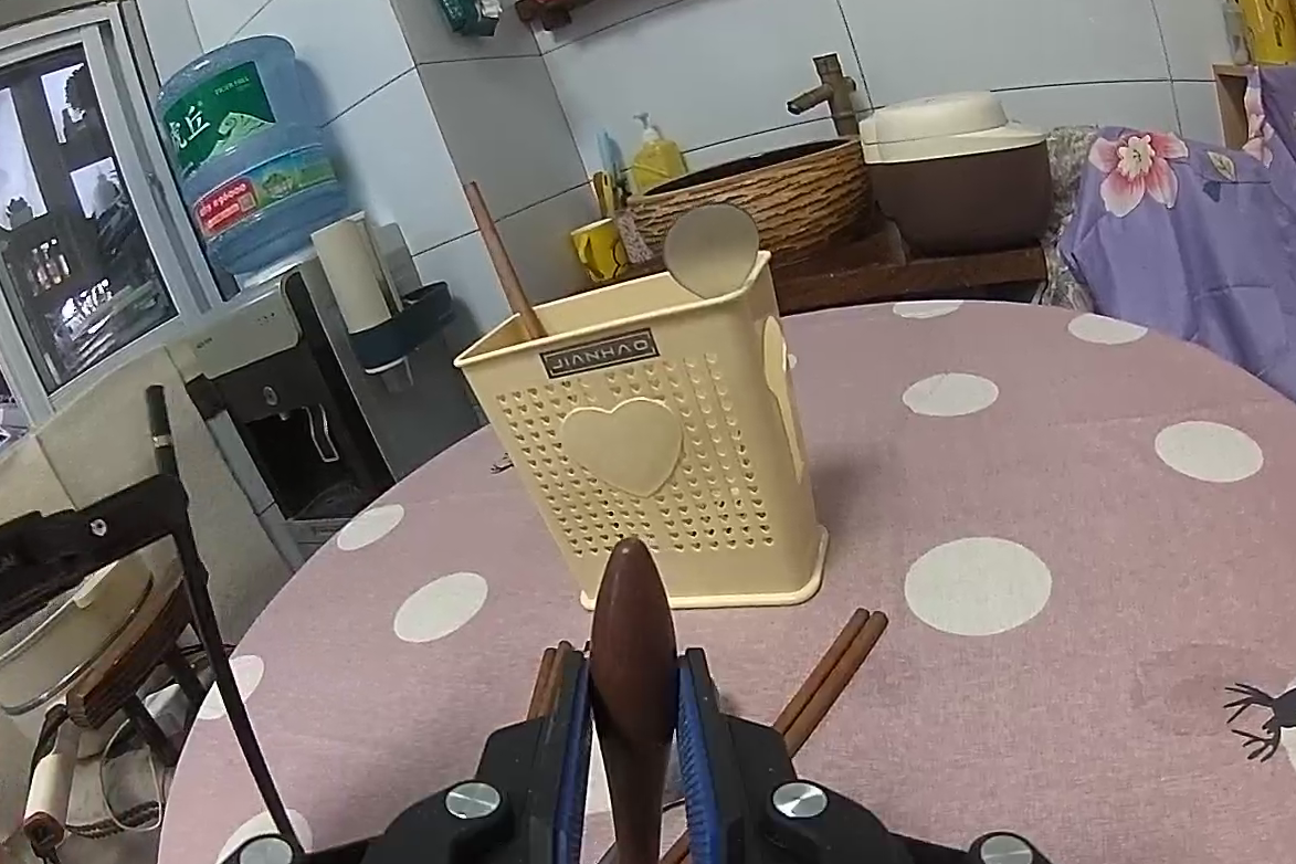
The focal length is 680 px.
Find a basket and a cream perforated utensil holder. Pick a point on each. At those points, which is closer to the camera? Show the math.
Basket: pixel (807, 196), depth ≈ 80.5 cm
Cream perforated utensil holder: pixel (646, 420), depth ≈ 28.8 cm
Depths: 28.8 < 80.5
Answer: cream perforated utensil holder
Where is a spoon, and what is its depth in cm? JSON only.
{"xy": [715, 241], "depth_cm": 24.2}
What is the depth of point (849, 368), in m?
0.534
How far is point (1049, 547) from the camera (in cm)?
28.5
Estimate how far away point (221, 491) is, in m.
1.072
